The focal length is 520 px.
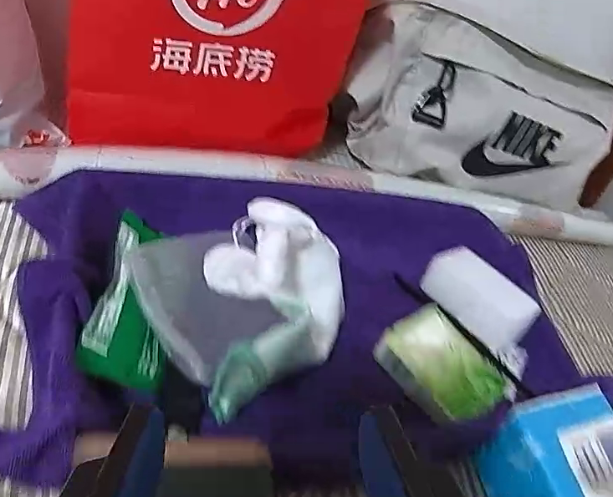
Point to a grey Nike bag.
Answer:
(487, 108)

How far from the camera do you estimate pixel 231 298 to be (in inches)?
12.22

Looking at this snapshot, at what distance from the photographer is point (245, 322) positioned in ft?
0.998

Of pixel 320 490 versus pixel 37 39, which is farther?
pixel 37 39

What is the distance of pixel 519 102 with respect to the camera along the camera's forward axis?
1.498 ft

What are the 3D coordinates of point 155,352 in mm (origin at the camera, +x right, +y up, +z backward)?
(-80, -55, -262)

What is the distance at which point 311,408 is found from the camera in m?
0.279

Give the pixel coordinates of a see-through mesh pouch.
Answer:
(186, 308)

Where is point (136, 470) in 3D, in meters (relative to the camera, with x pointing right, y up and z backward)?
(-0.034, -0.045, -0.092)

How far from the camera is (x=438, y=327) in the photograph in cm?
32.1

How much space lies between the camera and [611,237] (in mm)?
558

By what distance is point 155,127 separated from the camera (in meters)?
0.407

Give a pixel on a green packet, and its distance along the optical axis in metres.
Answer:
(120, 325), 0.255 metres

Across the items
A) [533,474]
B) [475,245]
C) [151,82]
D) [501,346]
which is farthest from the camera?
[475,245]

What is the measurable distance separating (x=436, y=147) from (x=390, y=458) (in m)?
0.399

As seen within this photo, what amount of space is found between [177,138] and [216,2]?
12.3 centimetres

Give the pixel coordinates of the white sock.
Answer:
(295, 266)

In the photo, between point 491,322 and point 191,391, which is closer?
point 191,391

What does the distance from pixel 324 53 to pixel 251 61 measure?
6.1cm

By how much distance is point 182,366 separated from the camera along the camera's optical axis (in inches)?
10.26

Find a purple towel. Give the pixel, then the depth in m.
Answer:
(354,225), 0.399 m

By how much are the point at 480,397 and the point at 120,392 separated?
8.09 inches
